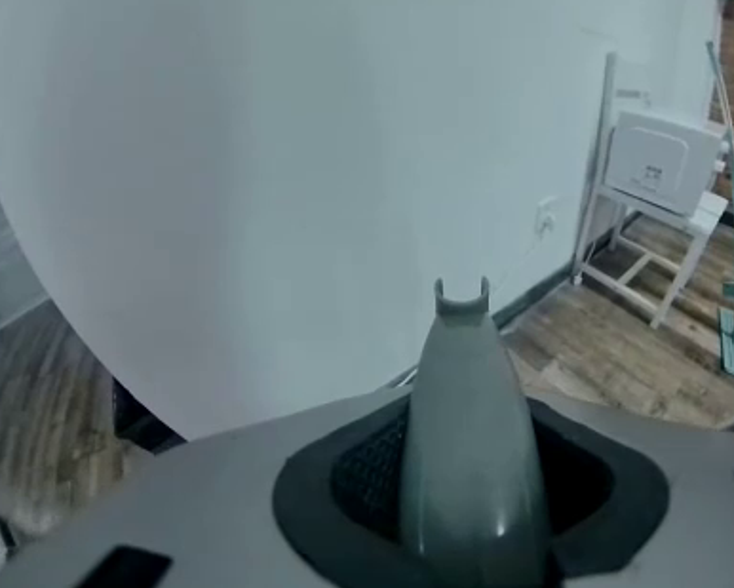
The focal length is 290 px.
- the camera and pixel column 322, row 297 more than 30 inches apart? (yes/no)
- no
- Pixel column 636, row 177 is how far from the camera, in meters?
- It's about 0.524 meters away.
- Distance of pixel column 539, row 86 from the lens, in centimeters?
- 44.7 centimeters from the camera.
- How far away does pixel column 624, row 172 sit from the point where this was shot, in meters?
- It's 0.549 meters away.
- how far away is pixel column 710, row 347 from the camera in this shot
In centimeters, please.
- It's roughly 53.5 centimeters from the lens.
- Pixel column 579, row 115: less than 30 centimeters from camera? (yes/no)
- no
